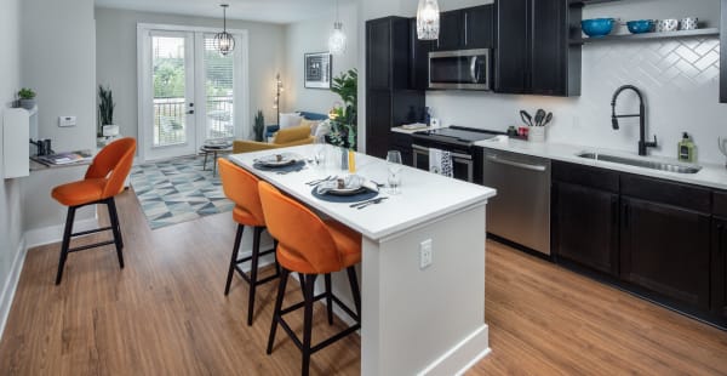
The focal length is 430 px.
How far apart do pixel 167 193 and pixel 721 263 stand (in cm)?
573

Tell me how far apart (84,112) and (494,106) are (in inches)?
161

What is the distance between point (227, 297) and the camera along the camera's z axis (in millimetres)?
3006

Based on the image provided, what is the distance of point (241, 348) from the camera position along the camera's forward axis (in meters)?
2.43

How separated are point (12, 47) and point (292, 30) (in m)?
6.06

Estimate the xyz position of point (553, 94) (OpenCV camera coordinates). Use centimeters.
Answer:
(158, -78, 362)

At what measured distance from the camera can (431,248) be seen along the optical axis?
2045 mm

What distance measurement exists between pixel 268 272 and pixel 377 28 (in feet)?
10.1

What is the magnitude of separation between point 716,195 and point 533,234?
1323 millimetres

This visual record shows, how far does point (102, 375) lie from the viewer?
86.4 inches

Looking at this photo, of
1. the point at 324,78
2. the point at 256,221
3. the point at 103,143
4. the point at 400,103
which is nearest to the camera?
the point at 256,221

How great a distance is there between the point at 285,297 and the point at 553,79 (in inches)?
108

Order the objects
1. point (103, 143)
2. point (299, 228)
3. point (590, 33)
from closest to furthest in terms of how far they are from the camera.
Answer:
point (299, 228), point (590, 33), point (103, 143)

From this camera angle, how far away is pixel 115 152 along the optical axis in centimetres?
388

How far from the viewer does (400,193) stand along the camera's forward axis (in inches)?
89.8

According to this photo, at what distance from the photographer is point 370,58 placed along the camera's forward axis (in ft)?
16.8

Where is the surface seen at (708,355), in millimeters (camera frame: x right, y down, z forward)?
(1858, 904, 2342)

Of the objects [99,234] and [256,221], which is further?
[99,234]

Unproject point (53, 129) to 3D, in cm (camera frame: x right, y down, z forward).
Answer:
(-296, -56, 416)

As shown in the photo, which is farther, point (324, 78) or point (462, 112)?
point (324, 78)

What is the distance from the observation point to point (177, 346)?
245 cm

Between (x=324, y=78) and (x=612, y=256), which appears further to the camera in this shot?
(x=324, y=78)

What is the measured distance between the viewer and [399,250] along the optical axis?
1.89 meters
